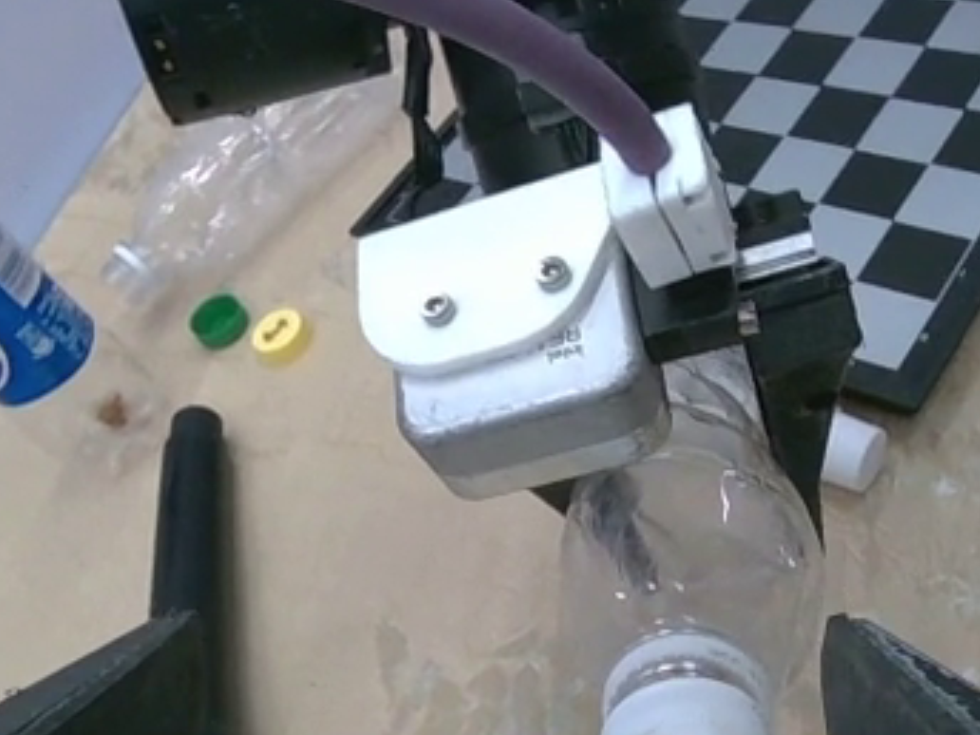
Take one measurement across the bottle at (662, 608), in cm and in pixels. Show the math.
Real size ≈ 5.4 cm
Endpoints: (562, 608), (821, 608)
Apparent size = 821 - 562 = 259 px
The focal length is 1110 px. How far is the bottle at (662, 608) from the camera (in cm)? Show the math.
Depth = focal length × real size / apparent size = 1110 × 5.4 / 259 = 23.1 cm
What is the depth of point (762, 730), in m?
0.194
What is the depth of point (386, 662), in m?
0.450
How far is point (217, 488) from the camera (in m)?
0.512
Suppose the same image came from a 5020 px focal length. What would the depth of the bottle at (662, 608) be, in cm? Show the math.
Depth = focal length × real size / apparent size = 5020 × 5.4 / 259 = 104.7 cm
